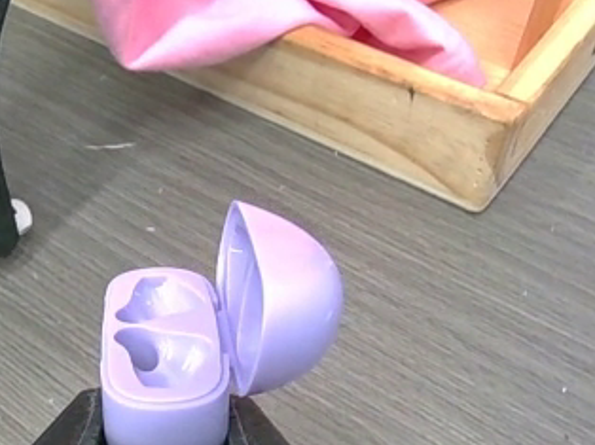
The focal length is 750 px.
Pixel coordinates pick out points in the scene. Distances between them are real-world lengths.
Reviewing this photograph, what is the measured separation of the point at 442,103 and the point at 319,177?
69 mm

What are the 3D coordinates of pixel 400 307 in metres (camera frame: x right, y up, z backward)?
(0.042, -0.036, -0.320)

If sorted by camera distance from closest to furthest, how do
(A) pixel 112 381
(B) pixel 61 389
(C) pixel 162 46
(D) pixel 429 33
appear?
(A) pixel 112 381
(B) pixel 61 389
(C) pixel 162 46
(D) pixel 429 33

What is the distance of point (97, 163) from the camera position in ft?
1.205

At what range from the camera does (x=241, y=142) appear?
0.383m

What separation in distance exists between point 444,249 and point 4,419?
20.1 centimetres

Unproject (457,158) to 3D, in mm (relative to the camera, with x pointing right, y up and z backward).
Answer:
(67, 26, -342)

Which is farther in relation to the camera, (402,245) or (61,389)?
(402,245)

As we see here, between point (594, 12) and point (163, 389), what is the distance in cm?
32.4

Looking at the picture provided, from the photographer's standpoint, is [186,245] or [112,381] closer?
[112,381]

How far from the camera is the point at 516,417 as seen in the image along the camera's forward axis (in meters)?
0.289

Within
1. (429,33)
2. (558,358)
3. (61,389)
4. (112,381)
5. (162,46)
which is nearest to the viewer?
(112,381)

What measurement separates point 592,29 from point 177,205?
201 millimetres

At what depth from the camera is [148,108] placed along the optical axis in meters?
0.396

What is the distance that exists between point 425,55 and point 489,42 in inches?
2.99

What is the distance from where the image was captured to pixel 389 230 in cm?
34.8

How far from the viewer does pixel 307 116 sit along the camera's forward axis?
37.5 centimetres

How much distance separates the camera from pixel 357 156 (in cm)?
37.4

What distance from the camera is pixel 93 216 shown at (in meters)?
0.344

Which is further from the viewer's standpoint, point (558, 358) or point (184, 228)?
point (184, 228)

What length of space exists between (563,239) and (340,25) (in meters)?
0.143

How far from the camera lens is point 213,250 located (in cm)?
33.4

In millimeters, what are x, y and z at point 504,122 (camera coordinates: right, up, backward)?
(81, 39, -320)
